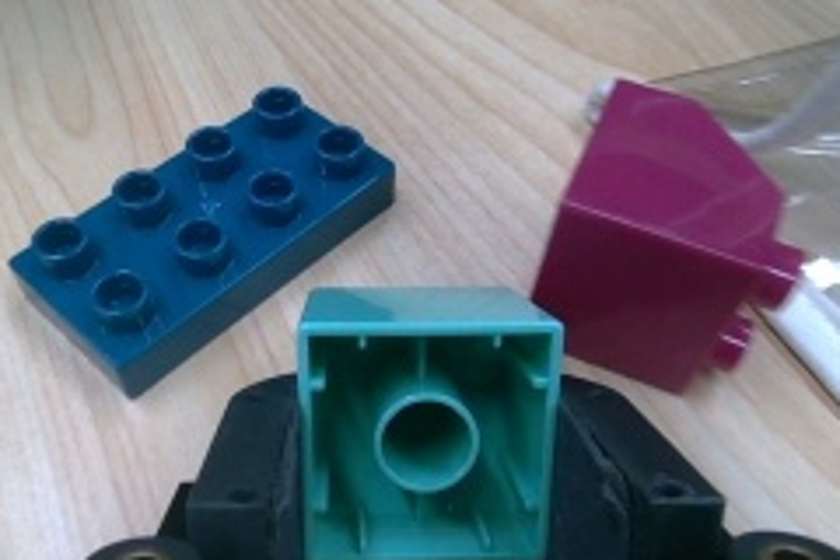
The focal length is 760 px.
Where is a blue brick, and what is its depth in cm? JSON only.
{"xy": [145, 271], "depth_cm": 12.6}
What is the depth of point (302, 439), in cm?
8.5
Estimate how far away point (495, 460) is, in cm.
9.3
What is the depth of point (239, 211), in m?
0.132
